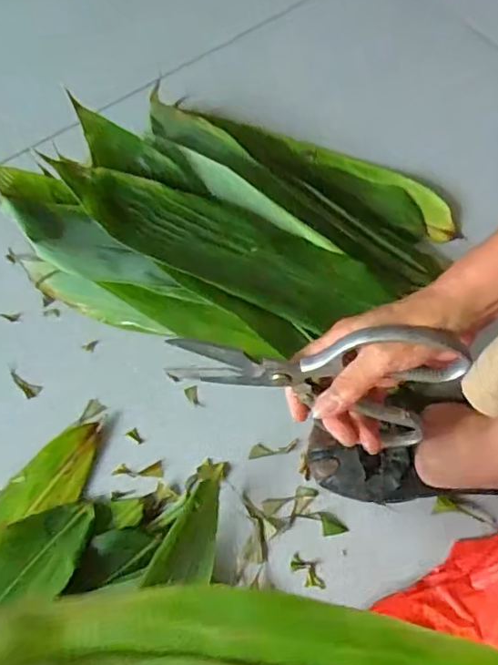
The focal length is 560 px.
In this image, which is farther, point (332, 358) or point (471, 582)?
point (471, 582)

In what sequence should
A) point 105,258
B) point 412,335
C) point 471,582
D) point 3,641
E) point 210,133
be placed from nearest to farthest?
point 3,641, point 412,335, point 471,582, point 105,258, point 210,133

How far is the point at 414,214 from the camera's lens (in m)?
0.613

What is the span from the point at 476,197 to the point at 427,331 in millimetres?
571

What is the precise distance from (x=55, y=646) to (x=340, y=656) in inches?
5.31

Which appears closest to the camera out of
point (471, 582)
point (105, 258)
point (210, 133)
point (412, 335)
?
point (412, 335)

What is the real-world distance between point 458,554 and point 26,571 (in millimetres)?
353

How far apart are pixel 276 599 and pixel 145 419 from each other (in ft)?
0.963

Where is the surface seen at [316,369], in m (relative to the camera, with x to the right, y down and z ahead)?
(0.046, 0.025, 0.378)

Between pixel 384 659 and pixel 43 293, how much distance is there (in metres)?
0.475

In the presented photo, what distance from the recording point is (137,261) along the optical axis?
51.9cm

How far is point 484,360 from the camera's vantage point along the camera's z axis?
30.6 centimetres

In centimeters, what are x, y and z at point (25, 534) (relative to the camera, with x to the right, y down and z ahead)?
(-18.6, 16.9, 46.2)

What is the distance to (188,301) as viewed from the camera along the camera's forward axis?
0.515 metres

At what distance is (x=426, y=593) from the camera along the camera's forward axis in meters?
0.437

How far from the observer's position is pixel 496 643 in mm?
402

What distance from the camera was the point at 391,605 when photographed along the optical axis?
1.427 feet

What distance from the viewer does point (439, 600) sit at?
430 mm

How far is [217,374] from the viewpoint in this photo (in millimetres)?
398

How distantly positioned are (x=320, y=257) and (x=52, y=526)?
33.5 centimetres

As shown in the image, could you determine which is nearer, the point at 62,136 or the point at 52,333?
the point at 52,333

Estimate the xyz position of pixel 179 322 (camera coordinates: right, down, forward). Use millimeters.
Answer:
(-64, -8, 518)

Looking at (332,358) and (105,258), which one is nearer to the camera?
(332,358)
